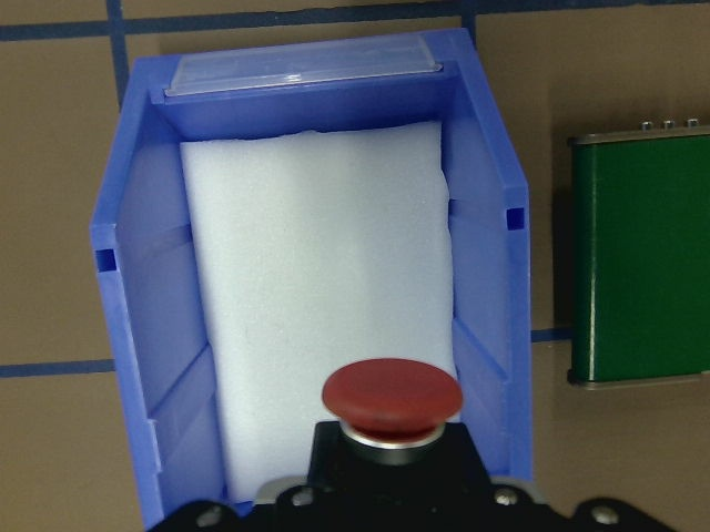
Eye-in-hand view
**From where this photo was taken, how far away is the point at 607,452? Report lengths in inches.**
16.6

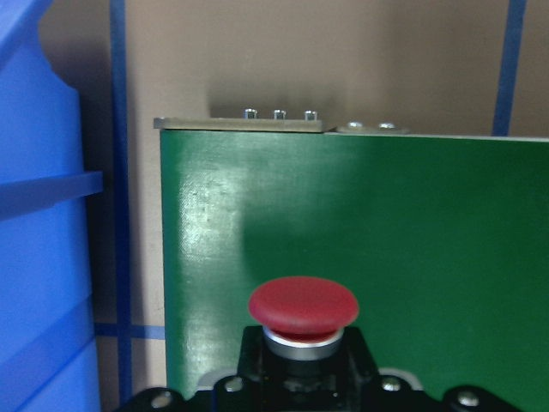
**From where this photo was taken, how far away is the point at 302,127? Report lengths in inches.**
7.3

